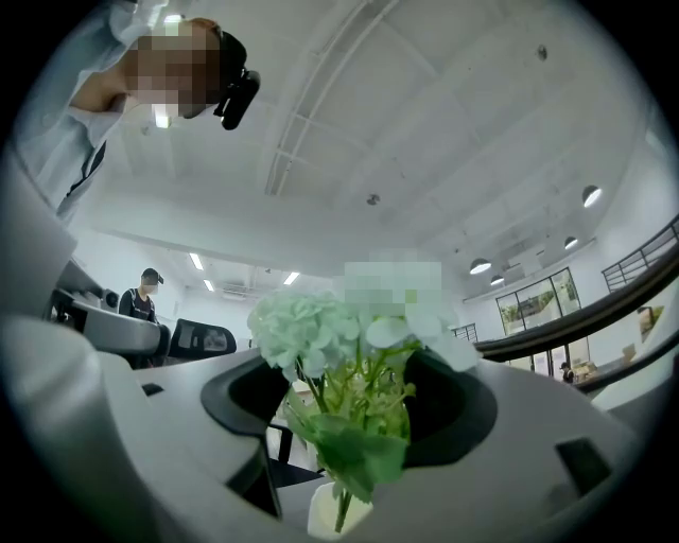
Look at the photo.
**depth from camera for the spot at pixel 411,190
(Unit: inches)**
112.2 in

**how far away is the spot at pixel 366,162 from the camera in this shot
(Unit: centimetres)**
232.5 cm

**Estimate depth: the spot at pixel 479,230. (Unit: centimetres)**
361.7 cm

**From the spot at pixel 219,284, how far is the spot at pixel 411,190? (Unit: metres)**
6.689 m

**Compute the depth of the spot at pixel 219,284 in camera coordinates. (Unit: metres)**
5.097 m

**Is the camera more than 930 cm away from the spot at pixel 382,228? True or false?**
false

